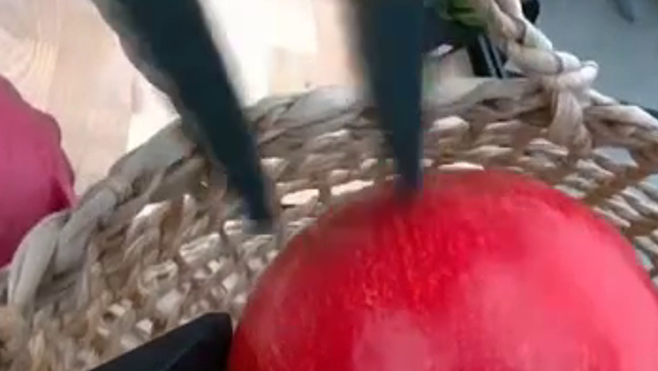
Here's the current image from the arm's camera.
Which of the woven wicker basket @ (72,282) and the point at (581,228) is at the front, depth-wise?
the point at (581,228)
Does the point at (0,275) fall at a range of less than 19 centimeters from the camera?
yes
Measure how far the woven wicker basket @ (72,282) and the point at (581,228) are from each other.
~10.8 centimeters
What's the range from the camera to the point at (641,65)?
~254.7 centimeters
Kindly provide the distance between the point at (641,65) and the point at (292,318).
~286.2 centimeters
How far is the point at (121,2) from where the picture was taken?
~8.6 centimeters
